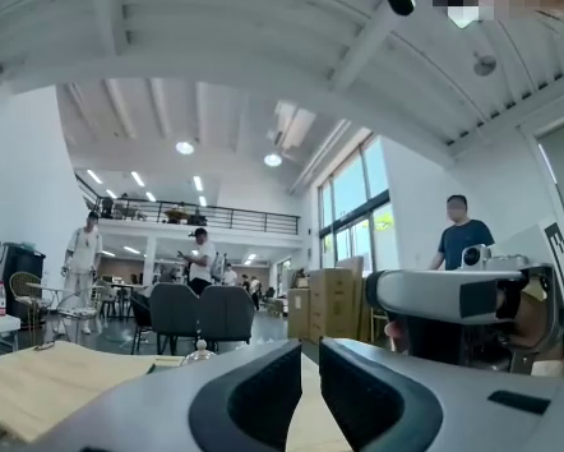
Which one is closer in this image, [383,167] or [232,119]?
[383,167]

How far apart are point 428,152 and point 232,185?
616.1cm

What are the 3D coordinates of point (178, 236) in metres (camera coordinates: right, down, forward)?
(-3.449, 0.317, 6.105)

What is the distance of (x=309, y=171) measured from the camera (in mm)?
6310

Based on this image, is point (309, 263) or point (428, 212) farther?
point (309, 263)

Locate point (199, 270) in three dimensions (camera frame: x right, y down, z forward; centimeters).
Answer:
(-115.3, 59.5, 257.3)

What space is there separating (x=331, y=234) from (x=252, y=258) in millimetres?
3113

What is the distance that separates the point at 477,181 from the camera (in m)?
1.673

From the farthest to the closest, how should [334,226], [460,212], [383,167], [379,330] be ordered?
[334,226], [383,167], [379,330], [460,212]

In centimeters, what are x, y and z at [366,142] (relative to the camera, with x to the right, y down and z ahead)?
(213.5, -221.2, 451.2)

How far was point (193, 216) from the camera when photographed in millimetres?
6475

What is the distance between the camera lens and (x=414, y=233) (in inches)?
103.59

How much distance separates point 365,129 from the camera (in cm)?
425.0

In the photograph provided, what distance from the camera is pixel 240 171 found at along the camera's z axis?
23.192ft

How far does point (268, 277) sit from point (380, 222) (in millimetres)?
4707

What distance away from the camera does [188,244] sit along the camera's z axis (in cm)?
667.3

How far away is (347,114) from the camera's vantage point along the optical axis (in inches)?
64.54

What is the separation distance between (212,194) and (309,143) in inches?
156.24

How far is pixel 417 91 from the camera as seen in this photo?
144.0 cm

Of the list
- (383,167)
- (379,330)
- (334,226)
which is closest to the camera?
(379,330)

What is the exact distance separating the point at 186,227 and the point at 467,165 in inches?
282.00

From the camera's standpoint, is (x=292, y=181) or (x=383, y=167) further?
(x=292, y=181)

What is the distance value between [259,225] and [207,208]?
6.413 feet
